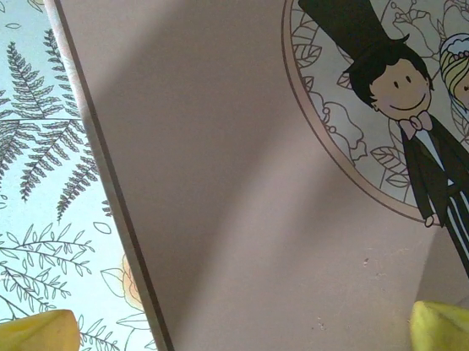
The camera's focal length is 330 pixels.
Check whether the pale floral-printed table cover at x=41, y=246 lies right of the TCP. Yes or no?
no
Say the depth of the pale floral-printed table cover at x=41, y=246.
~0.15 m
